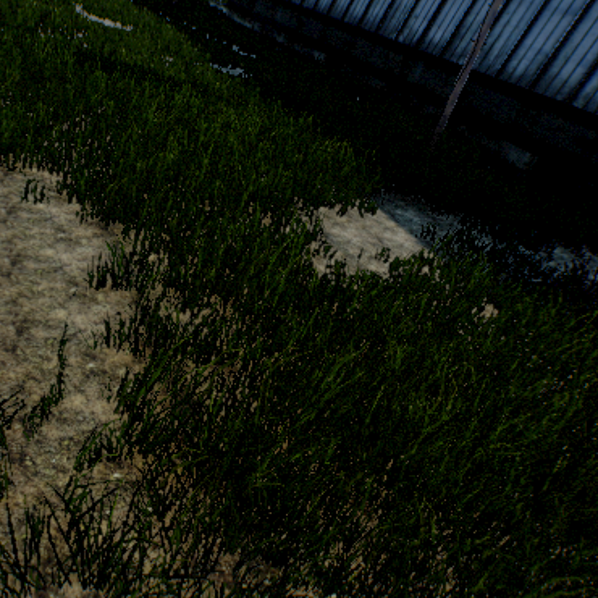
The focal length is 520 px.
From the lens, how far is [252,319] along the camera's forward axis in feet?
15.6

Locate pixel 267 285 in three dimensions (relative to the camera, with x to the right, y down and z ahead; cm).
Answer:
(-33, -13, 497)

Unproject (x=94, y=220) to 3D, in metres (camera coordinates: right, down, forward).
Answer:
(-2.30, -0.87, 5.58)

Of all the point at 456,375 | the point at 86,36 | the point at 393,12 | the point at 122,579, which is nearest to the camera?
the point at 122,579

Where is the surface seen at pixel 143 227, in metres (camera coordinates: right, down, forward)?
(-1.76, -0.80, 5.63)

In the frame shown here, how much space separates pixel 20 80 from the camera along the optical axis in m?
8.17

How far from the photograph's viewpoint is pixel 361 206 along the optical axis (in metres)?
8.70

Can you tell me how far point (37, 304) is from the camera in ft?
13.4

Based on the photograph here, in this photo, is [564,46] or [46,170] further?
[564,46]

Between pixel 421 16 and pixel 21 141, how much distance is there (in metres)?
19.1

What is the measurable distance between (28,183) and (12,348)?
2.40 meters

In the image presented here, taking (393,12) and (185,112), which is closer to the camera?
(185,112)

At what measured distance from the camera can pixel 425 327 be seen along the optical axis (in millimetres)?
5478

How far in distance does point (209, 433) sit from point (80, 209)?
3.82 metres

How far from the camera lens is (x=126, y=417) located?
3.42 m

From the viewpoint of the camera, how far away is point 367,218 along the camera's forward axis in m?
8.57

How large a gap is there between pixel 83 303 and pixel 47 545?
2.22 m

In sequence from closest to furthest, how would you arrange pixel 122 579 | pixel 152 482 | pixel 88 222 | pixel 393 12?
pixel 122 579, pixel 152 482, pixel 88 222, pixel 393 12

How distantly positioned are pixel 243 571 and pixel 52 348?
2.12m

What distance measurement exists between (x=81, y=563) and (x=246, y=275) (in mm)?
2957

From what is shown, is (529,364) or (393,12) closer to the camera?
(529,364)

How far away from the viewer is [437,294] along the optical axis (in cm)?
630

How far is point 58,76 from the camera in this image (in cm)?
892
